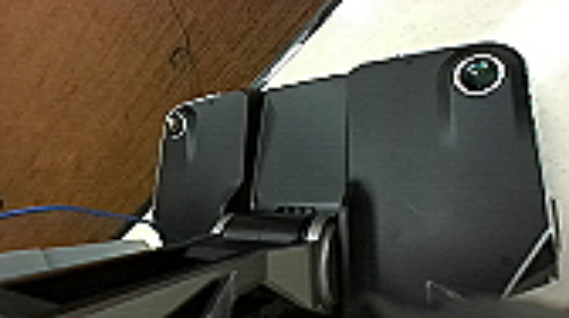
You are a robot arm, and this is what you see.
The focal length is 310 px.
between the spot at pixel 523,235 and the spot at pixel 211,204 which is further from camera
The spot at pixel 211,204.
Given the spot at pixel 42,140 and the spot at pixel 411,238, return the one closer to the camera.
The spot at pixel 411,238, I think.
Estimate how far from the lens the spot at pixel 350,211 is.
409 mm.
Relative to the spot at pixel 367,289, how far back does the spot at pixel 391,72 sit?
By about 62 mm.
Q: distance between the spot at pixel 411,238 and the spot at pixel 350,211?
Roughly 82 mm.
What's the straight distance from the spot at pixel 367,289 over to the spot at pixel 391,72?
roughly 303 mm
